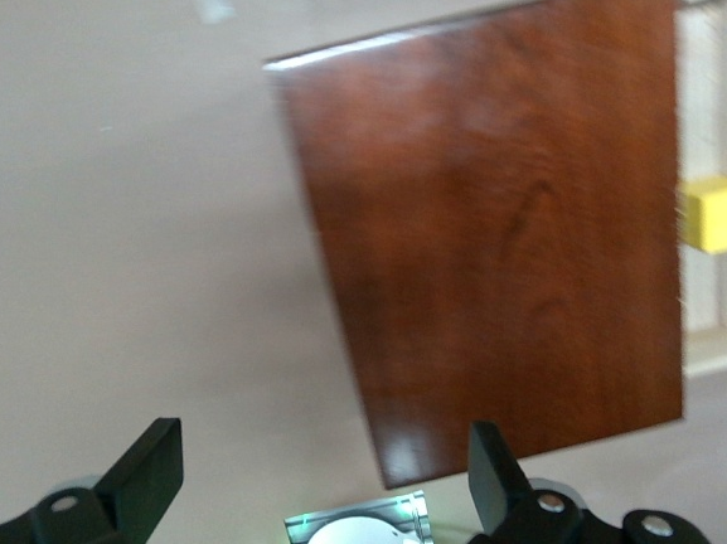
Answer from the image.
Measured left/right from the fingertips, the yellow block sits 307 mm to the right.
In camera coordinates, the yellow block has a depth of 397 mm.
